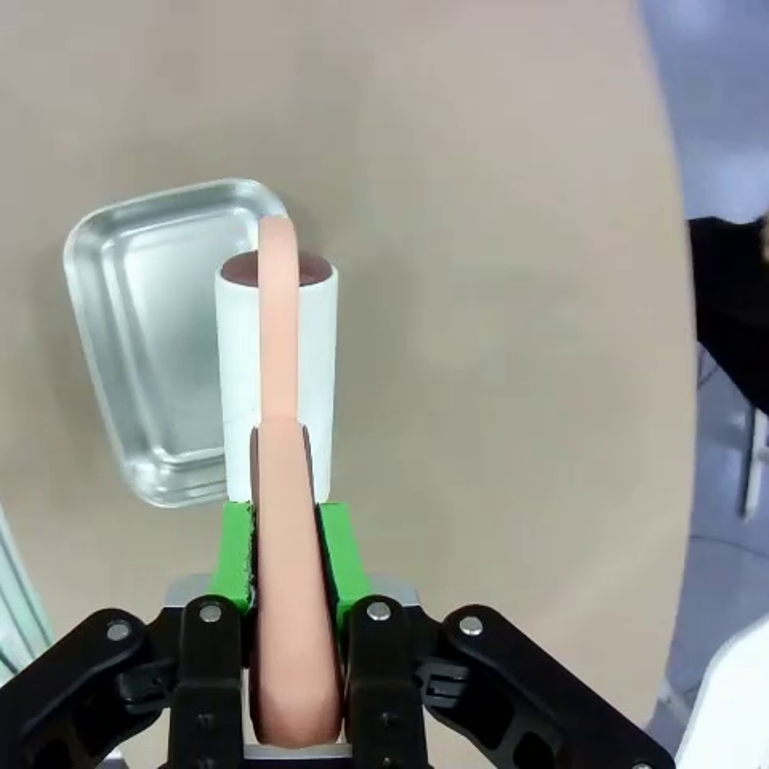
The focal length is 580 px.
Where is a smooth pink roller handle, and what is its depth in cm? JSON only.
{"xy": [297, 697], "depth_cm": 10.0}
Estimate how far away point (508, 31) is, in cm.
35.9
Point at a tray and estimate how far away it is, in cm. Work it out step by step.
Position in the image: (144, 257)
Edge pixels: (123, 472), (183, 188)
Size in pixels = √((183 − 123)² + (472 − 188)²) = 290 px
Real size ≈ 17.0 cm
Distance from the camera = focal length × real size ÷ size in pixels = 580 × 17.0 ÷ 290 = 34.0 cm
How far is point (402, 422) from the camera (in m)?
0.415
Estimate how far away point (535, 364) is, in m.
0.419
